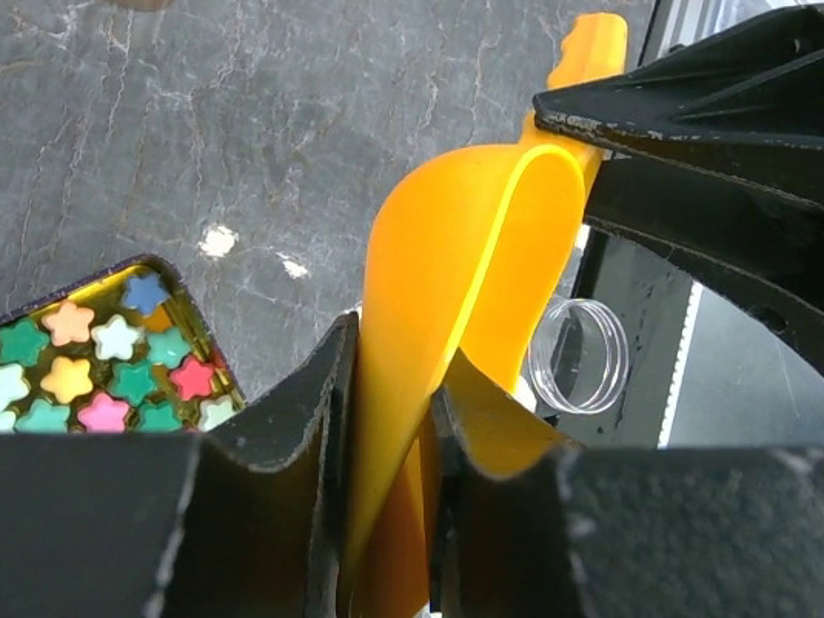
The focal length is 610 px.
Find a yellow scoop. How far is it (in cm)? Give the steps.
Location: (473, 233)
Opposite edges: (345, 545), (510, 145)
Size in the image = sqrt((510 - 345)**2 + (545 - 145)**2) = 433 px
Real size ~ 9.3 cm
Depth = focal length * real size / size in the image = 610 * 9.3 / 433 = 13.1 cm
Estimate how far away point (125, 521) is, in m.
0.036
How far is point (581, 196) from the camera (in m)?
0.167
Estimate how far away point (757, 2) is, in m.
0.682
